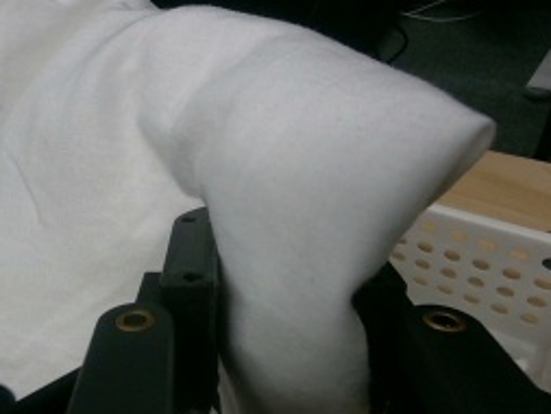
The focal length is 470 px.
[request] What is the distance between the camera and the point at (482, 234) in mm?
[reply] 260mm.
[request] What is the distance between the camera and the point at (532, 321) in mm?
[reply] 278mm.
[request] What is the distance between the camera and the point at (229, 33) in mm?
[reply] 106mm.
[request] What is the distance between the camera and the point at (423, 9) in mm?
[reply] 1831mm.
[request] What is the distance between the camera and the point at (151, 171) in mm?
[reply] 117mm.
